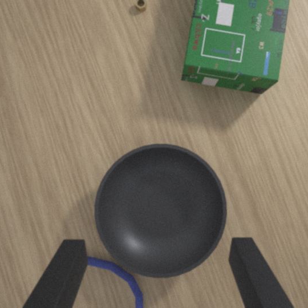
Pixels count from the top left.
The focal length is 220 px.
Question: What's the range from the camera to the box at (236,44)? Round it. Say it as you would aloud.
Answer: Seventeen centimetres.

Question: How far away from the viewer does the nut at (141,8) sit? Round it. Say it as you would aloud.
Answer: Twenty-one centimetres.

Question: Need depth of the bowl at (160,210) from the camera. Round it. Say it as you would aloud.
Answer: Nineteen centimetres.

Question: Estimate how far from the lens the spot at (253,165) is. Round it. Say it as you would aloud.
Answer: Twenty centimetres.

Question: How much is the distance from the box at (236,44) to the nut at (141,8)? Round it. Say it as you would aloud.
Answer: Ten centimetres.

